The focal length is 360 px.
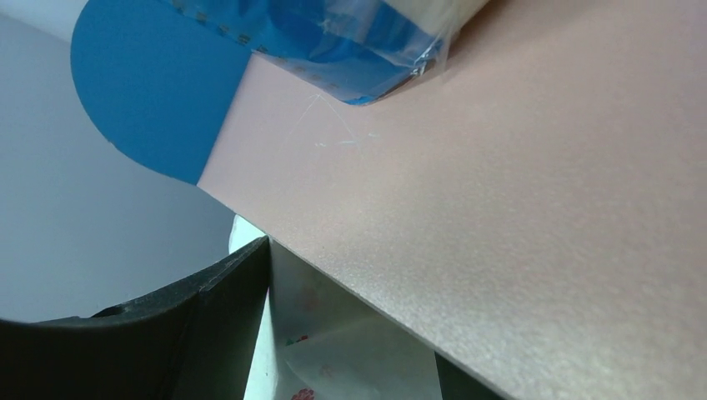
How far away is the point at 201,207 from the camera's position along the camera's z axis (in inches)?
30.13

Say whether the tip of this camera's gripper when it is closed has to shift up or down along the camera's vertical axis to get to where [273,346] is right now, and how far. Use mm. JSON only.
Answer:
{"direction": "down", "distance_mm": 36}

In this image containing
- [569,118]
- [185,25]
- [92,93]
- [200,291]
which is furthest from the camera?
[185,25]

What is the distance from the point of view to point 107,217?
0.679 m

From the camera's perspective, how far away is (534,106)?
45mm

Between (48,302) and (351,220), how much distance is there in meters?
0.805

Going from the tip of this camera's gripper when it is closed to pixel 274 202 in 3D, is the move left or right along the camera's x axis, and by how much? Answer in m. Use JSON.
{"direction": "left", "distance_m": 0.022}

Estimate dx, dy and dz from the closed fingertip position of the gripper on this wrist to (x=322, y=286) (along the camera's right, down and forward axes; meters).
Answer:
(-0.008, 0.014, -0.014)

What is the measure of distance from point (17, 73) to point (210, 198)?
37.4 cm

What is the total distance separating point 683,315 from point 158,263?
0.826 m

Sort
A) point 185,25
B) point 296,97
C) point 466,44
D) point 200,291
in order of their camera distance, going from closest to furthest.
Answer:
point 466,44, point 200,291, point 296,97, point 185,25

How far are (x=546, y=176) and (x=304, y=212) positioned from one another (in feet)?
0.214

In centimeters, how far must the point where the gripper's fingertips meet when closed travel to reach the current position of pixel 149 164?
26.8

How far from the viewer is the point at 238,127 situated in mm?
256

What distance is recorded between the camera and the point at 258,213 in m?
0.132

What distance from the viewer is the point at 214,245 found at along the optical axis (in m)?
0.777

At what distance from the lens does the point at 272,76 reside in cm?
21.0

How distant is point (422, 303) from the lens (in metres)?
0.049

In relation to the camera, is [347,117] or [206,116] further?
[206,116]

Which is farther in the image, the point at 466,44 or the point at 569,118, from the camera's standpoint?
the point at 466,44

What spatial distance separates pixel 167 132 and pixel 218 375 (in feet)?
0.985

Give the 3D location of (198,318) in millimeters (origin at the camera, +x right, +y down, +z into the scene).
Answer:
(-37, 28, 82)

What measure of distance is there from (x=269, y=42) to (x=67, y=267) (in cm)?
79.2

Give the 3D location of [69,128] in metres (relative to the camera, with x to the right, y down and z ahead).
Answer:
(-0.523, -0.125, 0.644)

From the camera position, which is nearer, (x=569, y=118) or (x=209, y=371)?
(x=569, y=118)

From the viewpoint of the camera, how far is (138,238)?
0.706m

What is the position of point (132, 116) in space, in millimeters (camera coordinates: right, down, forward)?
(-204, -74, 322)
